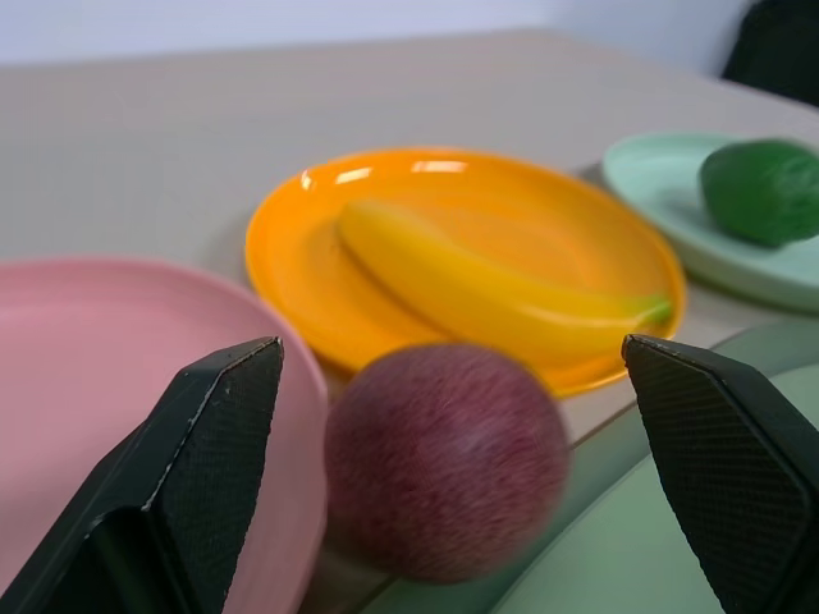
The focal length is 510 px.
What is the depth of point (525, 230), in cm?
29.0
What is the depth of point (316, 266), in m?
0.241
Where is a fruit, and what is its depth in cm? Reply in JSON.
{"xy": [448, 448], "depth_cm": 11.1}
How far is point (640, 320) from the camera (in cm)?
20.6
